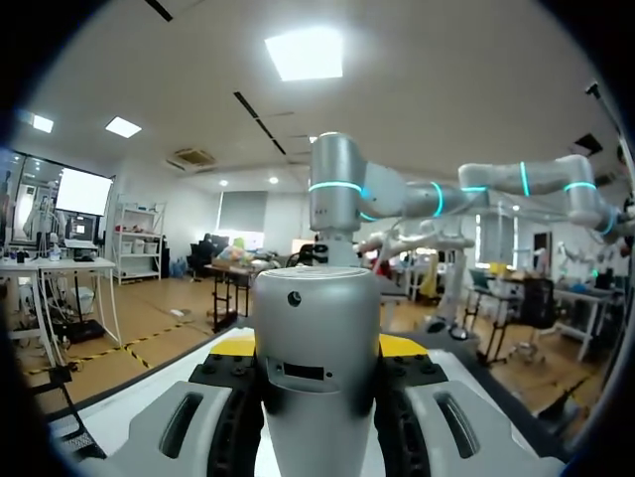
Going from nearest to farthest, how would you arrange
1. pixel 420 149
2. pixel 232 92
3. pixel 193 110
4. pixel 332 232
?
1. pixel 332 232
2. pixel 232 92
3. pixel 193 110
4. pixel 420 149

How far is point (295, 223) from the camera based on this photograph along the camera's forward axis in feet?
16.930

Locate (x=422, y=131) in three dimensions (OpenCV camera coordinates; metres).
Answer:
(1.325, -1.513, 2.268)

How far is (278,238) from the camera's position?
16.875ft

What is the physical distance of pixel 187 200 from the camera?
4.607 metres

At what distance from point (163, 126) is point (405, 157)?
394.0 centimetres

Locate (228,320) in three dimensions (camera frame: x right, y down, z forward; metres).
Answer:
(-1.113, 0.888, 2.218)

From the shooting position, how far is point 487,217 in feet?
12.957

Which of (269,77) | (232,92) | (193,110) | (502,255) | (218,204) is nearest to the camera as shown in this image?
(269,77)

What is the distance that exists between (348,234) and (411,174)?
3896 mm

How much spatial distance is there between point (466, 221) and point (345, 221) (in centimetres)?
545.3

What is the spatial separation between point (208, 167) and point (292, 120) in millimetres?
2603

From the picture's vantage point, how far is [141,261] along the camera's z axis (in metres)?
3.369

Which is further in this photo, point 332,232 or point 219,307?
point 219,307

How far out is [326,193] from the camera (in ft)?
1.168

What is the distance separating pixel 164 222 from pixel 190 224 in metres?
0.842

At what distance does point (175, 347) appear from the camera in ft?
4.711

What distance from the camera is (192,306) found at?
261.1 cm

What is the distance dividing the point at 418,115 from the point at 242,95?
205.9 cm

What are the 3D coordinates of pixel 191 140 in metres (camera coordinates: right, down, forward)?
(-2.195, -1.770, 2.721)

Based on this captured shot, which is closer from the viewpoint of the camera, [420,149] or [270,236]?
[420,149]

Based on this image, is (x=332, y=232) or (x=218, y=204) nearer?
(x=332, y=232)

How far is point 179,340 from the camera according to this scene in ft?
5.198
